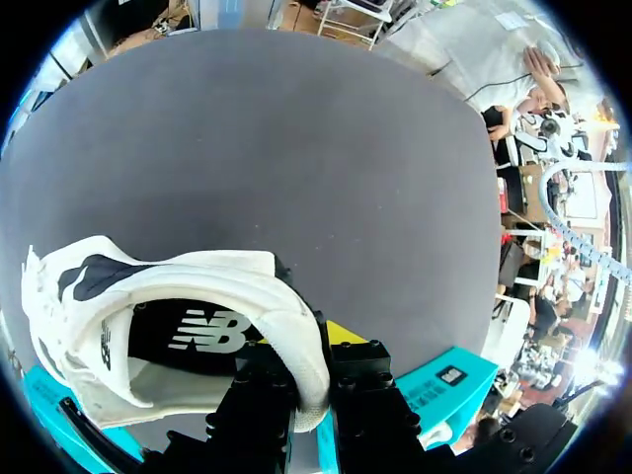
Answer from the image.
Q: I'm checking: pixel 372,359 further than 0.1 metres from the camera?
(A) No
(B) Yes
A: A
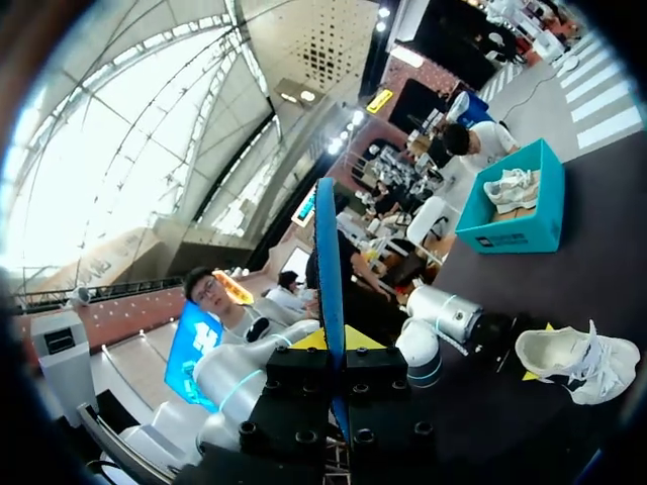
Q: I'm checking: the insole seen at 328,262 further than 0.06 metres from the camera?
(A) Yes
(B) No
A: A
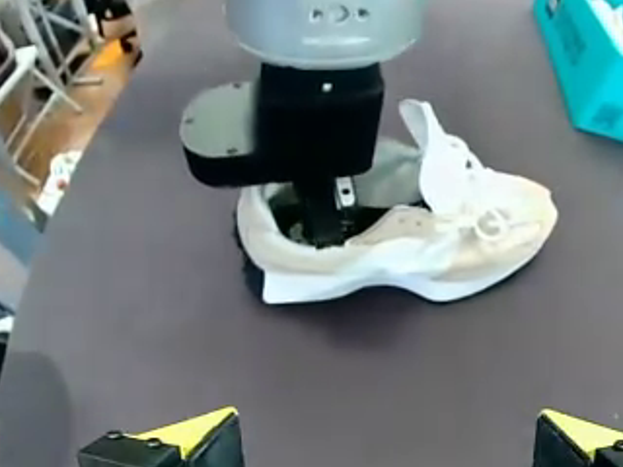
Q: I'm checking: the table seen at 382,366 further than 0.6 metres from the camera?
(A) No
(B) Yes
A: A
